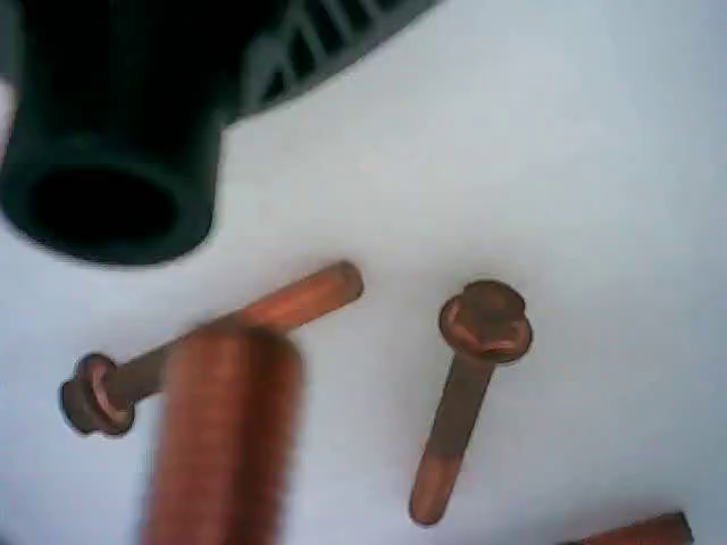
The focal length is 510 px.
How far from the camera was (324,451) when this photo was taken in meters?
0.220

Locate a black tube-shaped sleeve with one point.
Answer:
[108, 181]

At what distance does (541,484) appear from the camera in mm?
218
